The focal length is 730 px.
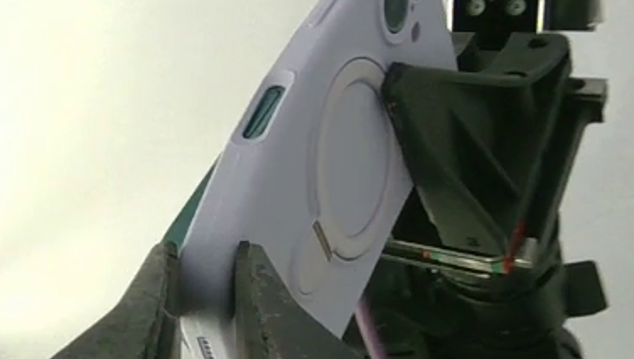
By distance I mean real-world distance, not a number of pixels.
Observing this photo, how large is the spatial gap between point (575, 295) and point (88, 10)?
511 mm

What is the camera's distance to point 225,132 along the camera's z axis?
0.710 meters

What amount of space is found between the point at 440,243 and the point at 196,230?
152mm

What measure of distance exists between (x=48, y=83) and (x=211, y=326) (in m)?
0.641

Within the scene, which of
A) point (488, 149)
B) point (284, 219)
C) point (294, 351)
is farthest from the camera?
point (488, 149)

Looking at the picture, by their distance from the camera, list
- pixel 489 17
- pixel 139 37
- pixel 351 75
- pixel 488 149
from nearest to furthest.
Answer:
pixel 351 75 < pixel 488 149 < pixel 489 17 < pixel 139 37

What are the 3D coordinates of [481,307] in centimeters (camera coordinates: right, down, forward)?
(7.2, 5.7, 33.9)

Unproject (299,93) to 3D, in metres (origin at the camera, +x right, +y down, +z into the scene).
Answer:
(-0.005, -0.020, 0.174)

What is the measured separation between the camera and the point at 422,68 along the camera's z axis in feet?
0.759

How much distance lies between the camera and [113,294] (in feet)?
2.593

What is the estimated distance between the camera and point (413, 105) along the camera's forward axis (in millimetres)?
229

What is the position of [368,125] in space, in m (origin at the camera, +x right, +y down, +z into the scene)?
(0.014, -0.016, 0.216)

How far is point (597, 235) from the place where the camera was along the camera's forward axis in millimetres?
699

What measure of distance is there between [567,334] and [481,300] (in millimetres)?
78

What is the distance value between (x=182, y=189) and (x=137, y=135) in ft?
0.236

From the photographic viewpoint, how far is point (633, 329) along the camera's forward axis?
0.727 m

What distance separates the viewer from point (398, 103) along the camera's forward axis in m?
0.223

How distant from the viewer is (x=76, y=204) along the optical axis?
0.759 metres

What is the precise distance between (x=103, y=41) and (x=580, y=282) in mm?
493

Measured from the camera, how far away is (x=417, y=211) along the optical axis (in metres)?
0.280

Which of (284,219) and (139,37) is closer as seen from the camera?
(284,219)

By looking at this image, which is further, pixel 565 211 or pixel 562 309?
pixel 565 211

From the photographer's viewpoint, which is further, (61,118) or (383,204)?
(61,118)
